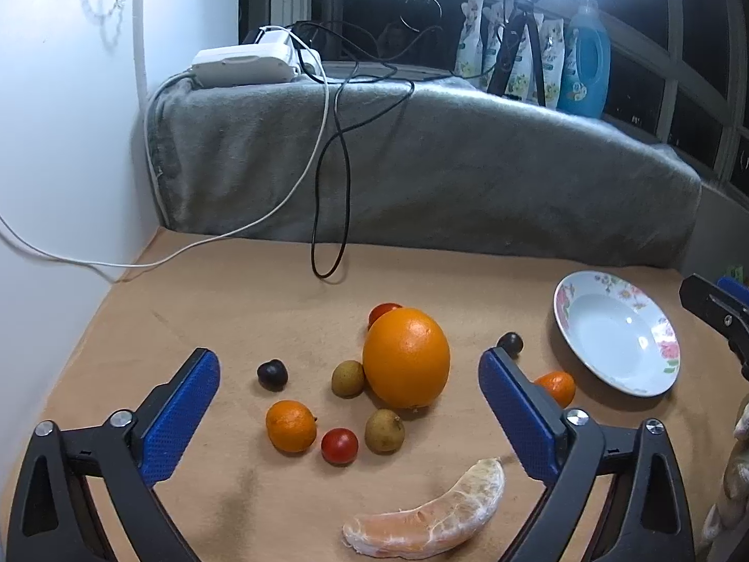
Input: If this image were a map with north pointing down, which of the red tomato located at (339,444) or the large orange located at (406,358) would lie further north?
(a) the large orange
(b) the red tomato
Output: b
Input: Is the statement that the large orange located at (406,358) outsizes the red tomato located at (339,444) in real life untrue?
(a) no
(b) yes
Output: a
